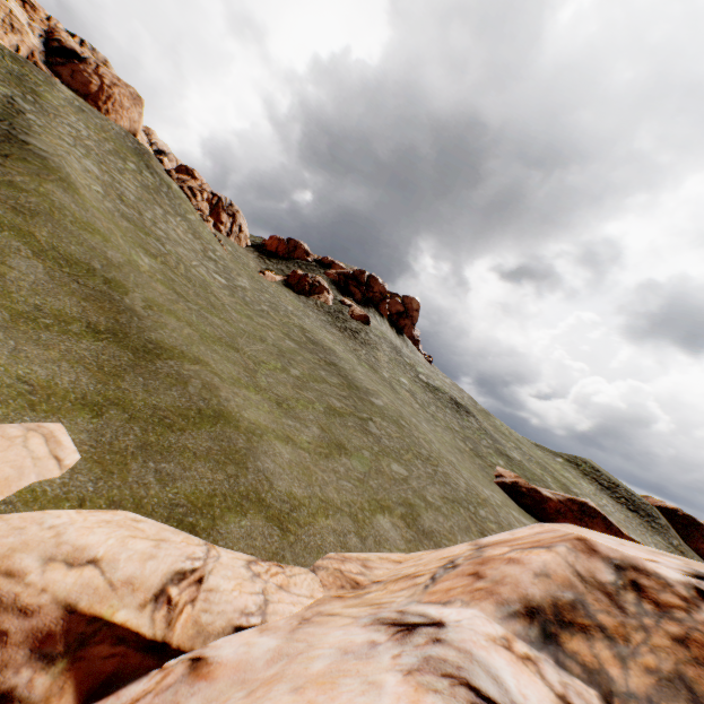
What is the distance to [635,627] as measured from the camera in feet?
15.8

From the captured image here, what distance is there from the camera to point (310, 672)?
4048 mm

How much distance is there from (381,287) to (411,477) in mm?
41012

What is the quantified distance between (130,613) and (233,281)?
87.2 ft

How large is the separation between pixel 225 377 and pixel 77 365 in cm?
508

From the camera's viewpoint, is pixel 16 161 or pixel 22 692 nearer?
pixel 22 692

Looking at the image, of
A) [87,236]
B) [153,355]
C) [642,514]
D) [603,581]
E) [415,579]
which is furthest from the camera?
[642,514]

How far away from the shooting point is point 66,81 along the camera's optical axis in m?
36.5

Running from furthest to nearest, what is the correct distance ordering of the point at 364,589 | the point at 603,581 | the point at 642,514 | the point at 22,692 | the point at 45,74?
the point at 642,514, the point at 45,74, the point at 364,589, the point at 603,581, the point at 22,692

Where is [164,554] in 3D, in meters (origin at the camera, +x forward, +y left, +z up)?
(6.36, 3.32, -3.57)

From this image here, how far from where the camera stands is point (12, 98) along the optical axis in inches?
865

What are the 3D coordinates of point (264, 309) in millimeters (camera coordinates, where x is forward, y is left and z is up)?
(29092, 7039, 3454)

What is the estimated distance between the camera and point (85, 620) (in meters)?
4.97

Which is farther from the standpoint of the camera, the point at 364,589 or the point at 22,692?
the point at 364,589

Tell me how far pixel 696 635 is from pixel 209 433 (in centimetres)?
1048

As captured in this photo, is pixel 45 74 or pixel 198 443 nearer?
pixel 198 443

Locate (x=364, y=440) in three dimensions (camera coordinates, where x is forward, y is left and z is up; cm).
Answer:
(1782, -60, -435)

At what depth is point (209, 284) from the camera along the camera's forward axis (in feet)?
78.6

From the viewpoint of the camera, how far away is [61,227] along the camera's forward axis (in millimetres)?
13440

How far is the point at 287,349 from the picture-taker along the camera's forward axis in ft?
76.5

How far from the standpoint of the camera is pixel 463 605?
542 centimetres

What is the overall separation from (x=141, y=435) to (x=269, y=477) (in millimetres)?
3585

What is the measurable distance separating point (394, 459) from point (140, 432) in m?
11.9
